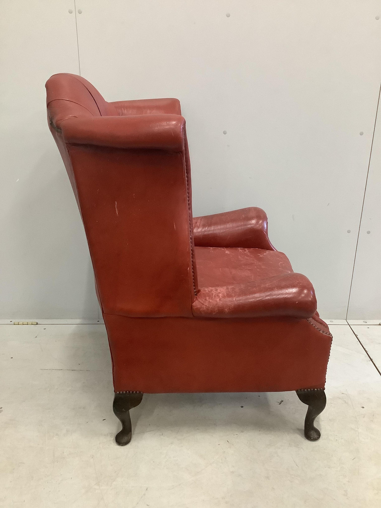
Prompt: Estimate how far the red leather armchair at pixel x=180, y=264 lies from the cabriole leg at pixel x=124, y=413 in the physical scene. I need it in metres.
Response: 0.52 m.

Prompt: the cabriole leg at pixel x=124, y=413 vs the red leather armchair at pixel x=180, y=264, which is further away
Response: The cabriole leg.

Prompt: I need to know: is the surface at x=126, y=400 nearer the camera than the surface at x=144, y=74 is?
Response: Yep.

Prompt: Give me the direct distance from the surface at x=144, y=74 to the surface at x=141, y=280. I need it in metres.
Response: 0.88 m.

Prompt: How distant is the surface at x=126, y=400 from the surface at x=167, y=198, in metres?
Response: 0.63 m.

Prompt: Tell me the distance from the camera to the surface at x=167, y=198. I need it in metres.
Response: 1.19 m.

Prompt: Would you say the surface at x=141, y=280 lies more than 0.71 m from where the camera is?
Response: Yep.

